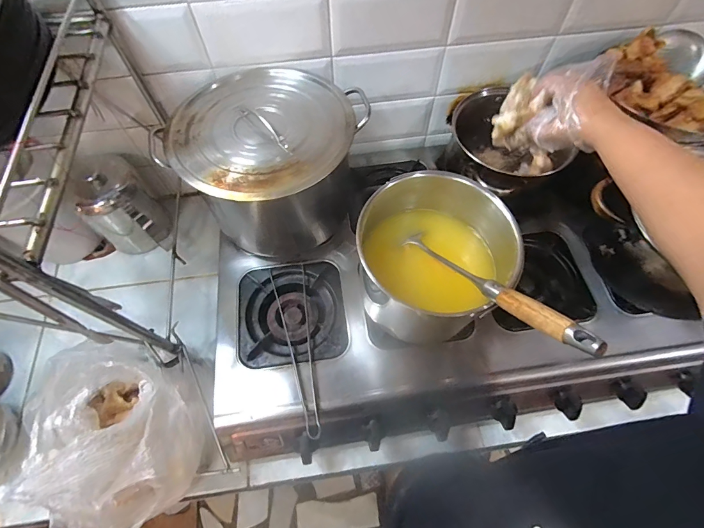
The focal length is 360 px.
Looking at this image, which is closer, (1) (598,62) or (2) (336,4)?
(1) (598,62)

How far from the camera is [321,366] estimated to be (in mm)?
584

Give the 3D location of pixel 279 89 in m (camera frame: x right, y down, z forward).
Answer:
(-0.113, -0.271, 0.559)

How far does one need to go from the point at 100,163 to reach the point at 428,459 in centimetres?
79.5

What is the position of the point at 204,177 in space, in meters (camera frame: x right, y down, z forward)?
(-0.201, -0.118, 0.493)

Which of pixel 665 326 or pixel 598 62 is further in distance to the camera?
pixel 665 326

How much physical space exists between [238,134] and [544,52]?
56.4cm

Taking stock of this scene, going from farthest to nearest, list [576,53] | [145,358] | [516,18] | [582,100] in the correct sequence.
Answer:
[576,53] > [516,18] > [145,358] > [582,100]

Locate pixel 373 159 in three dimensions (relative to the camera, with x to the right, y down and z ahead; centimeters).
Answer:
(4.4, -22.2, 76.6)

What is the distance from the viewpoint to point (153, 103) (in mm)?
626

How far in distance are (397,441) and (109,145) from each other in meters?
0.80

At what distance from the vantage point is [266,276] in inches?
25.33

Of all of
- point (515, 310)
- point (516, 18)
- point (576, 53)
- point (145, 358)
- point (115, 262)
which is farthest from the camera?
point (115, 262)

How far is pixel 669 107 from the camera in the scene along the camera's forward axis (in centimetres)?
57.4

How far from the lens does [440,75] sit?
67.1cm

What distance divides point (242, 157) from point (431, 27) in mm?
378

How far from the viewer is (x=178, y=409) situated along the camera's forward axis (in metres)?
0.49

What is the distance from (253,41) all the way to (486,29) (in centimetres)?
38.7

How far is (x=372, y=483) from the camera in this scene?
3.978 feet

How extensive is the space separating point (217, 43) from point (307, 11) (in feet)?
0.49

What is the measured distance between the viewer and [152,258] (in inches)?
31.92

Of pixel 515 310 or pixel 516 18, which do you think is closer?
pixel 515 310

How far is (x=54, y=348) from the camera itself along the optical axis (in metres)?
0.71
